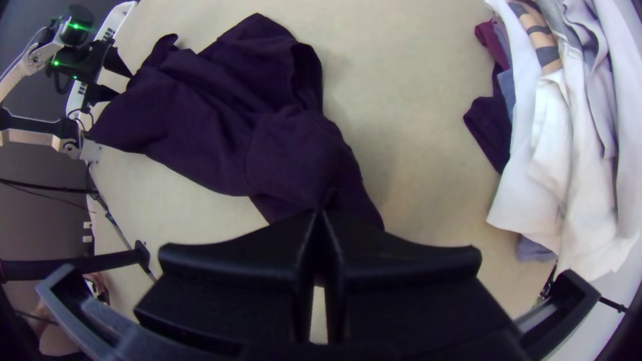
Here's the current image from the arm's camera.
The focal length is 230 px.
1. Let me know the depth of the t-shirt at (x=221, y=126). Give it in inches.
9.7 in
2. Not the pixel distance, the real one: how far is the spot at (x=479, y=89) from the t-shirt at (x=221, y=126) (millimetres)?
319 mm
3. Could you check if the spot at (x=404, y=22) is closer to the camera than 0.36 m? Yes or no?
yes
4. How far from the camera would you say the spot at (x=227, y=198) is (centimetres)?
27.9 cm
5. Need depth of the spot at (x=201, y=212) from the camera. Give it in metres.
0.285 m
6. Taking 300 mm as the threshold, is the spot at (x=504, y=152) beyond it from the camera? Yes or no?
no
